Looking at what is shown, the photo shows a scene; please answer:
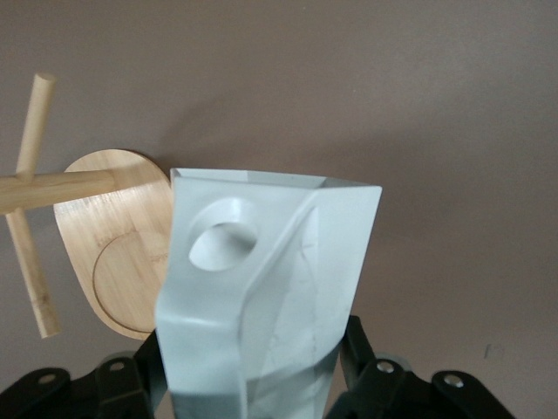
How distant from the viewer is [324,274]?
0.413 ft

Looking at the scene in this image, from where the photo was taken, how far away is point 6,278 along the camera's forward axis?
37.8cm

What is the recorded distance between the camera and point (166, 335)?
0.096 metres

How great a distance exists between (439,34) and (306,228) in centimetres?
35.7

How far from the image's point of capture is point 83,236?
36.4 centimetres

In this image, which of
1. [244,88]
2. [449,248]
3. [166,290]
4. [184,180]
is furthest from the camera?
[449,248]

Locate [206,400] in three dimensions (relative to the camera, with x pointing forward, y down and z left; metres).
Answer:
(0.108, 0.060, 0.024)

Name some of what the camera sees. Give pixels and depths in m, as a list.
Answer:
- cup [269,288]: 0.107 m

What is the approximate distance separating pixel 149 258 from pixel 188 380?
29.4cm

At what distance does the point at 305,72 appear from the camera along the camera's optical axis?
14.21 inches

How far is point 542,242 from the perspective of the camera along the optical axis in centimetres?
40.5

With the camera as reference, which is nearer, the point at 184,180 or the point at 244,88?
the point at 184,180

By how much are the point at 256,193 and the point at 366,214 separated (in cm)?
4.6

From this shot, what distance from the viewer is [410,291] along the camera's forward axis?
0.405 metres

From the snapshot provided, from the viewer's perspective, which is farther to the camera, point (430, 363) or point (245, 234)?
point (430, 363)

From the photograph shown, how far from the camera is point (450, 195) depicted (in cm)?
39.0

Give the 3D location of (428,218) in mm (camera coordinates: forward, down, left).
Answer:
(393, 6, -171)

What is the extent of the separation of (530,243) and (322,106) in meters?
0.301
